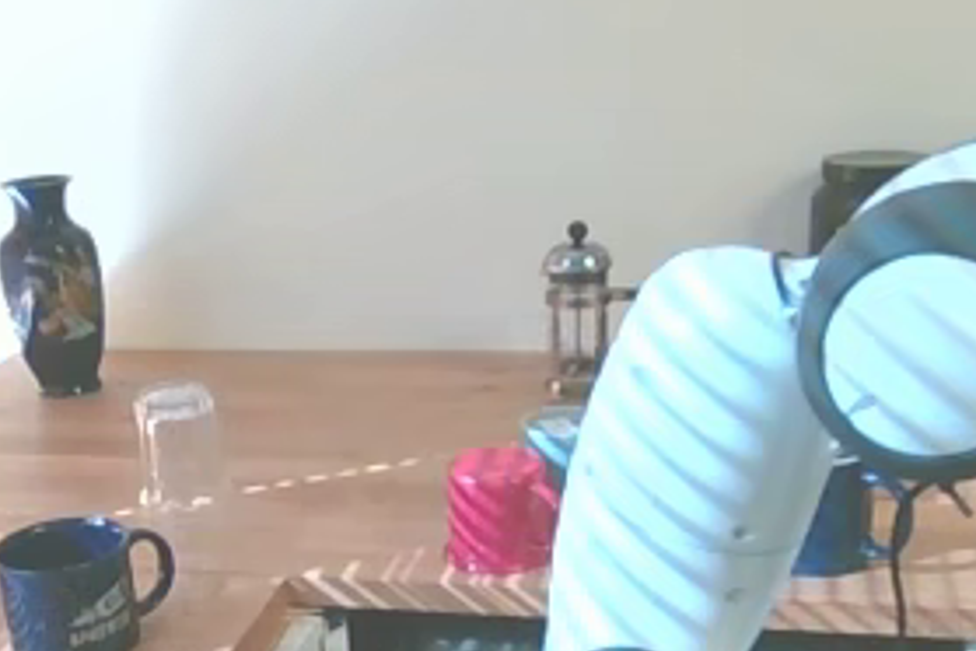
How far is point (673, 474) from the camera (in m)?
0.60
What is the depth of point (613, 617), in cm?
61.6
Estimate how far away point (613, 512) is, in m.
0.62
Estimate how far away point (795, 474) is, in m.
0.60
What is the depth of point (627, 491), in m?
0.61
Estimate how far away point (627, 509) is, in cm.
61.2
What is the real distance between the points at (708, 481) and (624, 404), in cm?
5.1
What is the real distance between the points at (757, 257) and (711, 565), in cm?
13.3
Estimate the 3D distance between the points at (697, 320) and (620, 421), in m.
0.06
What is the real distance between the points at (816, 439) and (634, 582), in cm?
9.9
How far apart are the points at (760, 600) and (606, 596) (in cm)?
7.1
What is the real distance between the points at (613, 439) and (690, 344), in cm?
5.7
